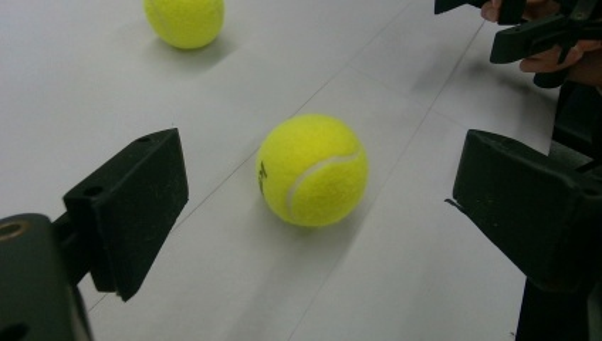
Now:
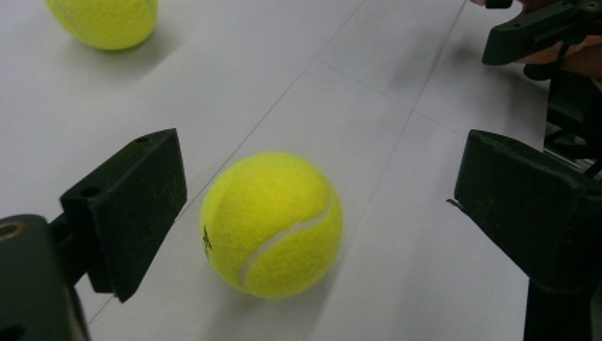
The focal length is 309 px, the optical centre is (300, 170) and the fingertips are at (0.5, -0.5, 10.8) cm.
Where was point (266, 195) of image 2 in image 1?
[311, 135]
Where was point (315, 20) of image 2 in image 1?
[348, 35]
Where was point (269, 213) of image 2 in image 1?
[313, 147]
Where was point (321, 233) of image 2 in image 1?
[351, 168]
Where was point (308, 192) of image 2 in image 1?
[343, 137]
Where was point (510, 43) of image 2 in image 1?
[512, 45]
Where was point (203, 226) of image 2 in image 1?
[260, 163]
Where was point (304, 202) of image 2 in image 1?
[340, 142]
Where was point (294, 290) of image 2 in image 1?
[328, 214]
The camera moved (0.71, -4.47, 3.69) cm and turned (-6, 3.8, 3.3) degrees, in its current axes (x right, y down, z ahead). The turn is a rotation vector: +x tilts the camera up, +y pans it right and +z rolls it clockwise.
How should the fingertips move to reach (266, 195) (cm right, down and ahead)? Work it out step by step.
In image 1: (311, 135)
Lens distortion: small
Without the rotation = (311, 135) rotated by (6, -3.8, -3.3) degrees = (287, 102)
Parallax in y = 102 - 195 = -93 px
Pixels from centre = 102 - 170 = -68 px
Depth = (focal length × move down - pixels from centre × move ahead) / parallax = (309 × (-4.47) - (-68) × 3.69) / (-93) = (-1381.23 - (-250.92)) / (-93) = -1130.31 / (-93) = 12.2 cm
Right of the camera = (x - centre x) × depth / focal length = (266 - 300) × 12.2 / 309 = -1.3 cm
Down from the camera = (y - centre y) × depth / focal length = (195 - 170) × 12.2 / 309 = 1.0 cm
From the fingertips = (right, down, depth) - fingertips = (-1.3, 1.0, 12.2) - (0.5, -0.5, 10.8) = (-1.8, 1.5, 1.4) cm
Would closing now pinch that exact spot? no
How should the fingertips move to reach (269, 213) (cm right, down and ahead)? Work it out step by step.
In image 1: (313, 147)
Lens distortion: small
Without the rotation = (313, 147) rotated by (6, -3.8, -3.3) degrees = (290, 114)
Parallax in y = 114 - 213 = -99 px
Pixels from centre = 114 - 170 = -56 px
Depth = (focal length × move down - pixels from centre × move ahead) / parallax = (309 × (-4.47) - (-56) × 3.69) / (-99) = (-1381.23 - (-206.64)) / (-99) = -1174.59 / (-99) = 11.9 cm
Right of the camera = (x - centre x) × depth / focal length = (269 - 300) × 11.9 / 309 = -1.2 cm
Down from the camera = (y - centre y) × depth / focal length = (213 - 170) × 11.9 / 309 = 1.7 cm
From the fingertips = (right, down, depth) - fingertips = (-1.2, 1.7, 11.9) - (0.5, -0.5, 10.8) = (-1.7, 2.2, 1.1) cm
Would closing now pinch that exact spot? no
